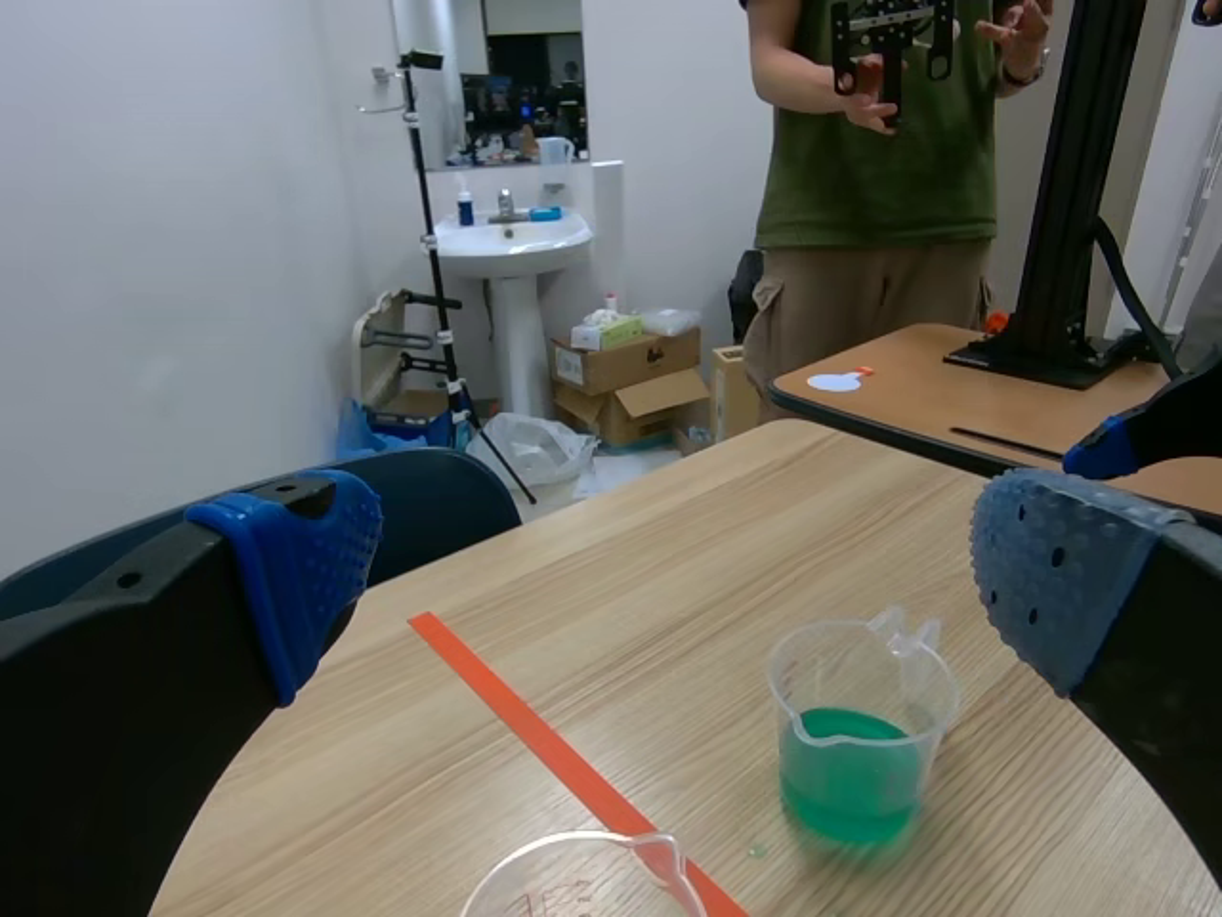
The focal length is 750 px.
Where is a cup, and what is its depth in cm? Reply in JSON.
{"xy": [863, 688], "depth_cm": 43.4}
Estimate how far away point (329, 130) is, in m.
2.167
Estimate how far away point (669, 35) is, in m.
2.449
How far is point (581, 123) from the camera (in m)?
2.651
